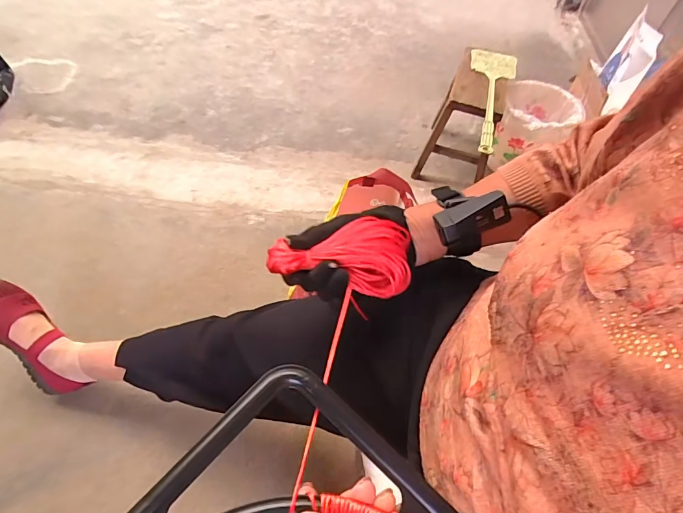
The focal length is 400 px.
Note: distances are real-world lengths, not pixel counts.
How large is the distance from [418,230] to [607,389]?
25.6 centimetres

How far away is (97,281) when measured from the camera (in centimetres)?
97.8

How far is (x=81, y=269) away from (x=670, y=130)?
3.742 ft

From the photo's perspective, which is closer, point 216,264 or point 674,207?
point 674,207

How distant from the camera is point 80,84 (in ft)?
5.009

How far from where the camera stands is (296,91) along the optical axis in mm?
1506

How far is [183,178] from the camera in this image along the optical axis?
3.911 feet

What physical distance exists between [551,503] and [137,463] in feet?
2.549

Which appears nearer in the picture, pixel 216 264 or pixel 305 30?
pixel 216 264

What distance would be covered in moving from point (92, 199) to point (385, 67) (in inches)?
44.84

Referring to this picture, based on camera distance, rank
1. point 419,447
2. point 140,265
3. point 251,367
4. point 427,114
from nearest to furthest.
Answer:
point 419,447 → point 251,367 → point 140,265 → point 427,114

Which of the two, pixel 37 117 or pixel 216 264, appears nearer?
pixel 216 264

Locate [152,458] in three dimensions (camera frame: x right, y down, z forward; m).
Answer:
(-0.361, 0.385, 0.756)

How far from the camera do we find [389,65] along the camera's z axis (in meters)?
1.578

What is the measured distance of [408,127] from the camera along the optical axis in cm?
138.1

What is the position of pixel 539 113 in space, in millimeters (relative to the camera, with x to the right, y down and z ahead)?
(605, -436, 1214)

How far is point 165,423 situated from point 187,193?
636mm

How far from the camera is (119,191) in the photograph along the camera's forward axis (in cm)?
113.8

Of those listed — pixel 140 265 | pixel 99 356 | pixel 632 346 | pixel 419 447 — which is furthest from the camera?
pixel 140 265

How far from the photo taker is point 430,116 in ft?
4.594

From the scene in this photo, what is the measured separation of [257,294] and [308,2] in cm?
154.1

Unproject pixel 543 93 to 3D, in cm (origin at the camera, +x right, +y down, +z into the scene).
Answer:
(58.2, -46.9, 114.4)

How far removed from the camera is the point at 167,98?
4.811 feet
